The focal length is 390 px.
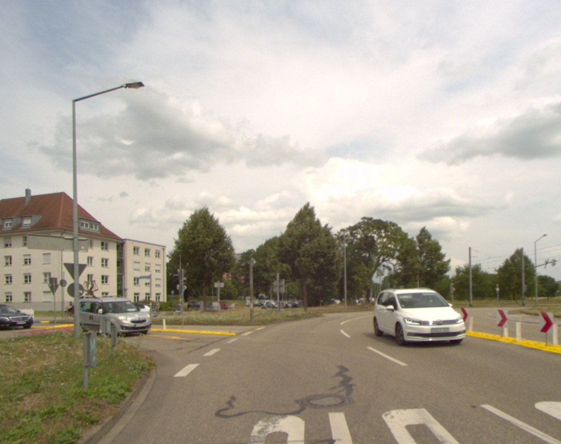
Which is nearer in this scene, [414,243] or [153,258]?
[414,243]

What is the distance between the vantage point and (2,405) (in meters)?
5.82

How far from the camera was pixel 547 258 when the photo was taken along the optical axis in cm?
4923

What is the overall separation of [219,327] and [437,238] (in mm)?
40116

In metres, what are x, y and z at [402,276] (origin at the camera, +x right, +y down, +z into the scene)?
(17.21, 7.45, 52.79)

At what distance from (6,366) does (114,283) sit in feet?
198

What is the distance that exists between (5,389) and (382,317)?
379 inches

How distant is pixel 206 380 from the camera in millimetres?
7612

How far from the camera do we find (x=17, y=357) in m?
11.2

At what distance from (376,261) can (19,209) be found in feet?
183

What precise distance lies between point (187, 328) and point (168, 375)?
13.6 meters

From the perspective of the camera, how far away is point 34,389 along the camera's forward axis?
6.94m

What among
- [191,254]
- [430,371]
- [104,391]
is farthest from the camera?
[191,254]

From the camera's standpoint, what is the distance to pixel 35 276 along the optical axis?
58.7 m

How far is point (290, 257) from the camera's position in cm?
4275

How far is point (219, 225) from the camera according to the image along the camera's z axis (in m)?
45.0

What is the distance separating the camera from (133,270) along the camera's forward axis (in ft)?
230

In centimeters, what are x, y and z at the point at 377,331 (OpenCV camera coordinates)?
(355, 393, 1341)

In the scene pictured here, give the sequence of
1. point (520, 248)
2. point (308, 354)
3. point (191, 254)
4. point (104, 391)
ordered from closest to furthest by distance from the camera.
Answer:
point (104, 391)
point (308, 354)
point (191, 254)
point (520, 248)

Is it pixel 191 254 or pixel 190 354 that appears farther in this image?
pixel 191 254

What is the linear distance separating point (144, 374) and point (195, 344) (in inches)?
259

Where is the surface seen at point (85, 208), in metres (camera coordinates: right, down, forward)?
(-30.87, -1.60, 67.14)

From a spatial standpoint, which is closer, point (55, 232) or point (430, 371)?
point (430, 371)
